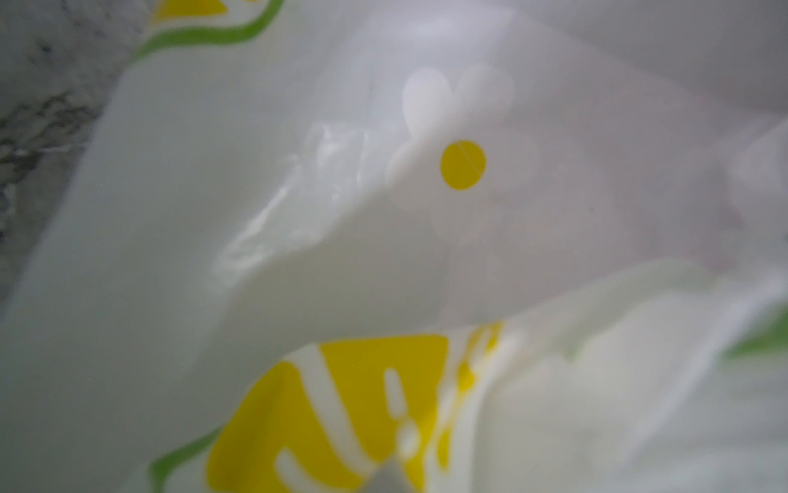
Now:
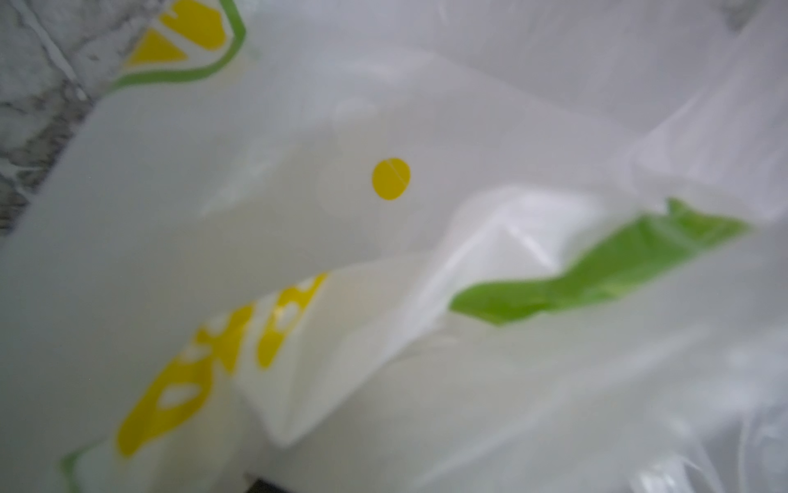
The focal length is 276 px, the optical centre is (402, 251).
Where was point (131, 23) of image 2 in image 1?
out of view
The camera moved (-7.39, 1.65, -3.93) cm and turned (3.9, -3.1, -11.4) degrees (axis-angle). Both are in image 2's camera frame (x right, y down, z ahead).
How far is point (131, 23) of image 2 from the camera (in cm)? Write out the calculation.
Match in image 1: out of view, so can't triangulate
Depth by eye ≈ 11.5 cm
